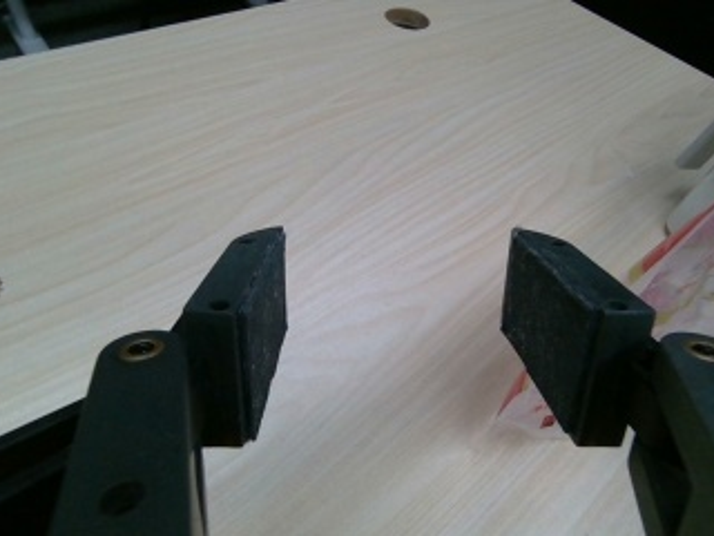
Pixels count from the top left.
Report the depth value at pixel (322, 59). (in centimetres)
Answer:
44.6 cm.
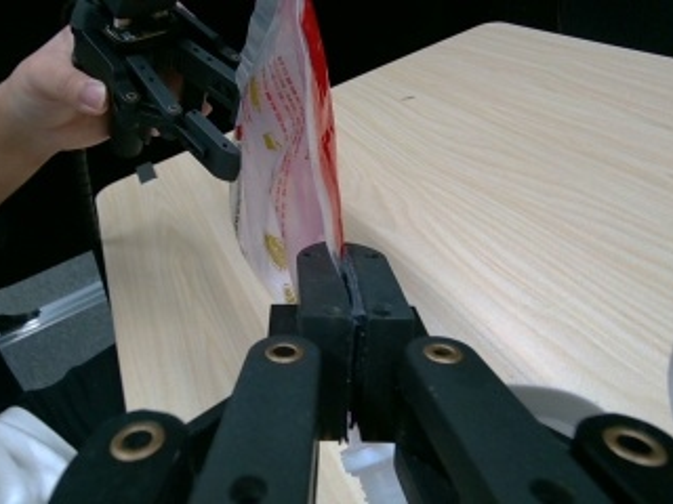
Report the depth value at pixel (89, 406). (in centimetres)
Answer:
38.4 cm.
